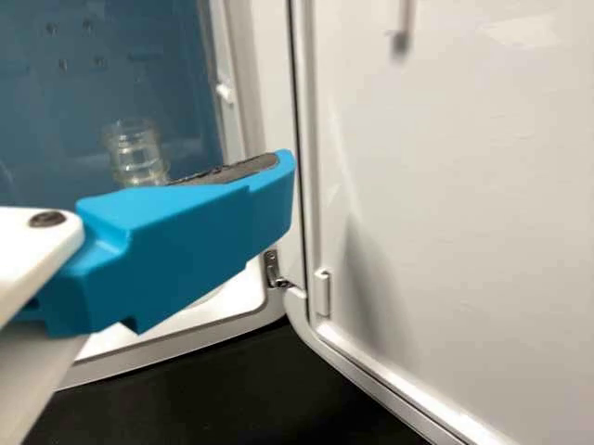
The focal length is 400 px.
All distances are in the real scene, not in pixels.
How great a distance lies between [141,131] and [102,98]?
4.2 centimetres

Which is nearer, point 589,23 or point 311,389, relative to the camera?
point 589,23

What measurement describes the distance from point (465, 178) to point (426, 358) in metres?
0.110

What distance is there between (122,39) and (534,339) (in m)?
0.369

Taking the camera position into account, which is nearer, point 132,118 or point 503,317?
point 503,317

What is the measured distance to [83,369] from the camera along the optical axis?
28.4cm

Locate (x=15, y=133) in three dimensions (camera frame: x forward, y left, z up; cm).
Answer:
(35.3, 24.0, 7.8)

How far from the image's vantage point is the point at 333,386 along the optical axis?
27.6cm

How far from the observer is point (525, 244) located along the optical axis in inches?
6.15

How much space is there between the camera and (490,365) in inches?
7.54

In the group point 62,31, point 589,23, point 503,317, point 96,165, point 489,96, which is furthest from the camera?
point 96,165

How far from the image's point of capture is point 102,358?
0.285 m

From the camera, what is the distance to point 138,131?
0.386 m

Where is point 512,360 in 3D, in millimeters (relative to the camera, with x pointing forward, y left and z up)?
(181, -97, -61)

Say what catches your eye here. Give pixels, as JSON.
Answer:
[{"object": "flask", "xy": [137, 153]}]

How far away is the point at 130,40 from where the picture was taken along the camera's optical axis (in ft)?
1.156

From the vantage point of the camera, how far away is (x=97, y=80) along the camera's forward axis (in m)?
0.357
